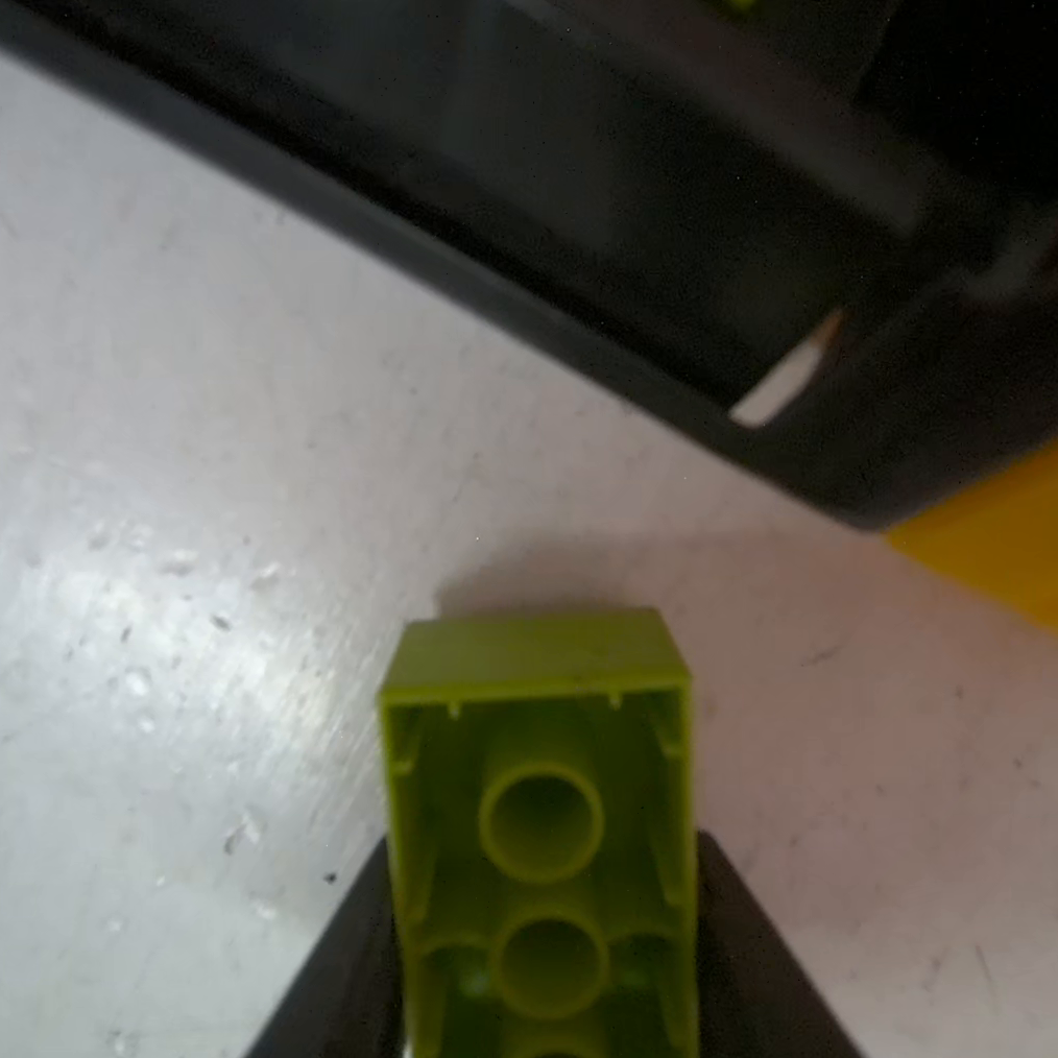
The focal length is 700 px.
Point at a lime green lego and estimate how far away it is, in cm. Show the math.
Position in the image: (536, 717)
Edges: (391, 865), (694, 854)
Apparent span = sqrt((694 - 391)^2 + (865 - 854)^2) = 303 px
Actual span ≈ 3.2 cm
Depth = focal length * actual span / apparent span = 700 * 3.2 / 303 = 7.4 cm
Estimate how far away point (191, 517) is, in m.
0.090
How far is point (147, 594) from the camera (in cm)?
9.2
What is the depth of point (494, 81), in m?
0.043
